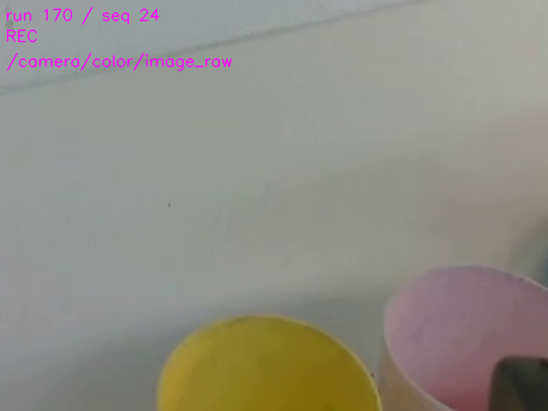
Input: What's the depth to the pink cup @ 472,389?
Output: approx. 43.7 cm
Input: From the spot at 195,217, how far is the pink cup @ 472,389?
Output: approx. 18.7 cm
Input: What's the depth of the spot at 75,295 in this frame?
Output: approx. 49.8 cm
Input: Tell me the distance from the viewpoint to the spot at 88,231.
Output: approx. 53.3 cm
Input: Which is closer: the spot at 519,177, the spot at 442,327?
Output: the spot at 442,327
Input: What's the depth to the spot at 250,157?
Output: approx. 59.7 cm
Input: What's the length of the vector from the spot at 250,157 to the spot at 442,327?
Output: approx. 20.9 cm
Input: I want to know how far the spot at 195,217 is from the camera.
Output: approx. 55.1 cm
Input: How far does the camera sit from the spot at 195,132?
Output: approx. 60.9 cm
